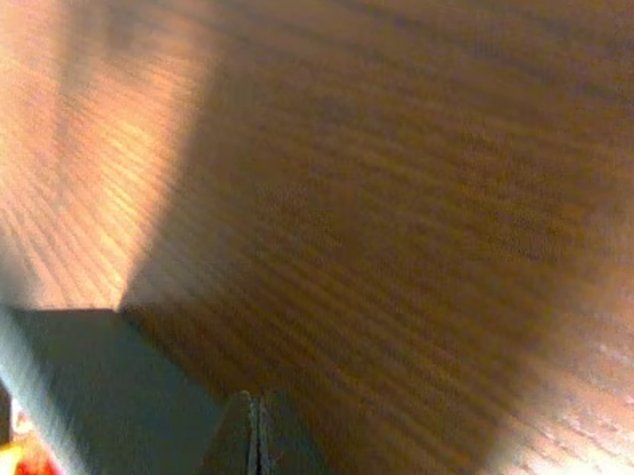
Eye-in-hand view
The photo places point (159, 177) at a depth of 26.8 cm.
The direct distance between point (368, 209) and point (538, 111) works out to 6.2 cm.
The range from the camera to point (541, 117) is 15.9 cm.
Checking point (368, 209) against point (564, 153), the one with less depth is point (564, 153).
Point (591, 276) appears at a camera distance of 15.0 cm.
In this image, the depth of point (538, 111) is roughly 16.0 cm.
The depth at point (493, 71) is 16.8 cm.
